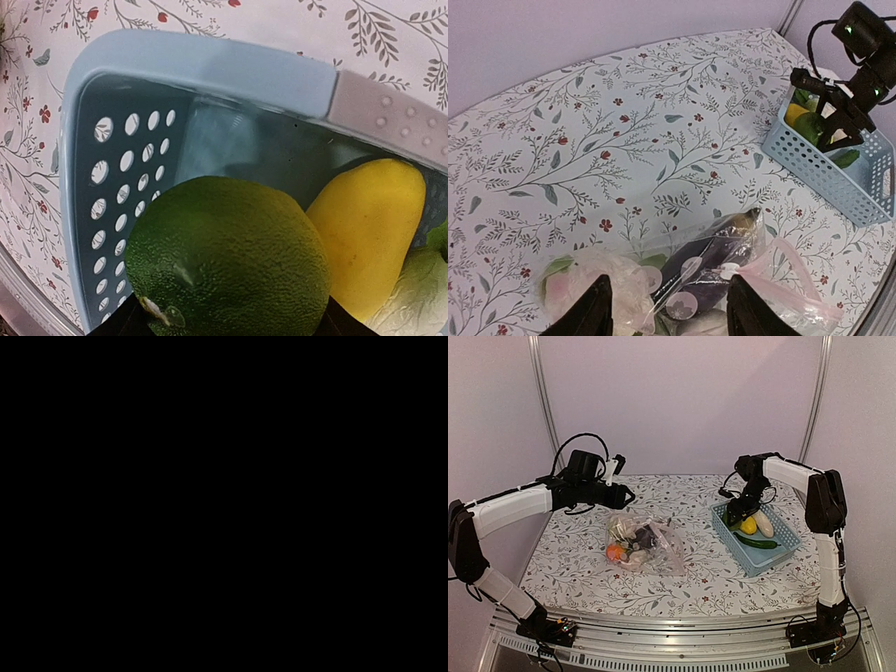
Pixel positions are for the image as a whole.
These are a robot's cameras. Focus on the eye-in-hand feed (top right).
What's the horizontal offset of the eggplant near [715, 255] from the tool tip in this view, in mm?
right by 38
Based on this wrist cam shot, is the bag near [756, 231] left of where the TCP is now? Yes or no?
no
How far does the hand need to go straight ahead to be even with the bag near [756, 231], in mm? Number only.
103
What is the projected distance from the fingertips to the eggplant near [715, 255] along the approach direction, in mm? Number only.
81
